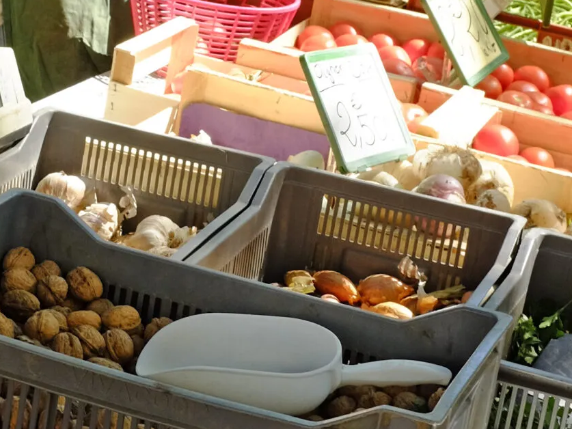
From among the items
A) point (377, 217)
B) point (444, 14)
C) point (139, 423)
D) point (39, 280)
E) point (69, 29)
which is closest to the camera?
point (139, 423)

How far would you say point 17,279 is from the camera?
1843mm

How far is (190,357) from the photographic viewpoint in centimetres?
169

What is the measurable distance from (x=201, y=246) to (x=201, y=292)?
0.94 ft

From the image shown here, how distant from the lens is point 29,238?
1.97m

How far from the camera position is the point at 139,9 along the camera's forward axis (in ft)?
12.1

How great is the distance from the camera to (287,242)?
8.21 ft

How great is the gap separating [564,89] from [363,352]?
2.27m

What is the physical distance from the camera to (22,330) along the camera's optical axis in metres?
1.75

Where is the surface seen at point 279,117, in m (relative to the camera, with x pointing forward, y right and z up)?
(2.98, -0.02, 0.24)

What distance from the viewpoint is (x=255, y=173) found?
2.44 meters

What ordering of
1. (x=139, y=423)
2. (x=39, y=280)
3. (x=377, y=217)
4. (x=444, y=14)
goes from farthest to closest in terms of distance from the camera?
(x=444, y=14), (x=377, y=217), (x=39, y=280), (x=139, y=423)

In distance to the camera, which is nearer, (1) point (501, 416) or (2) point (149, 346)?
(2) point (149, 346)

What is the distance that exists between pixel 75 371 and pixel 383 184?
115cm

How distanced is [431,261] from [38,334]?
986mm

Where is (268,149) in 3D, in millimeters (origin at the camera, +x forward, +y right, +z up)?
(3011, -44, 159)

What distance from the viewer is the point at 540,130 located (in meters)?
3.31

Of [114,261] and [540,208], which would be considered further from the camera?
[540,208]

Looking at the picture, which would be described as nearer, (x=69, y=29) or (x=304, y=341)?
(x=304, y=341)

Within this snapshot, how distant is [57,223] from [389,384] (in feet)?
1.98

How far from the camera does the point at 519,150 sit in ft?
10.8

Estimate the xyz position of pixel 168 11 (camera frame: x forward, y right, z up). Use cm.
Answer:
(363, -35, 60)

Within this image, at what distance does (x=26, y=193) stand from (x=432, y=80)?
204cm
